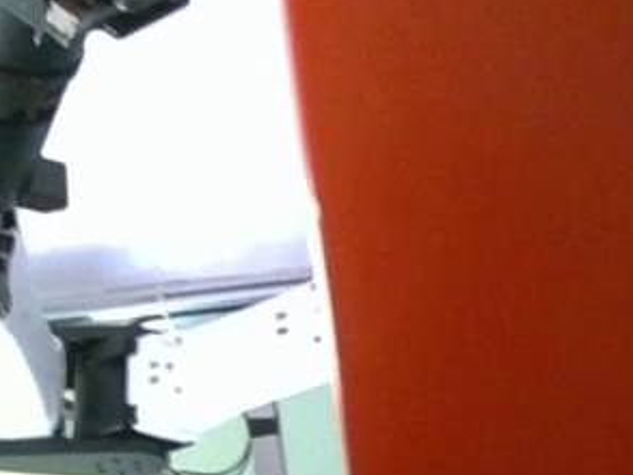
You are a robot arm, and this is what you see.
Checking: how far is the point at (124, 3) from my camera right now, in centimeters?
about 32 cm
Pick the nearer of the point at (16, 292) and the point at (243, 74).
the point at (16, 292)
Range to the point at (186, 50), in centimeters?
about 81 cm
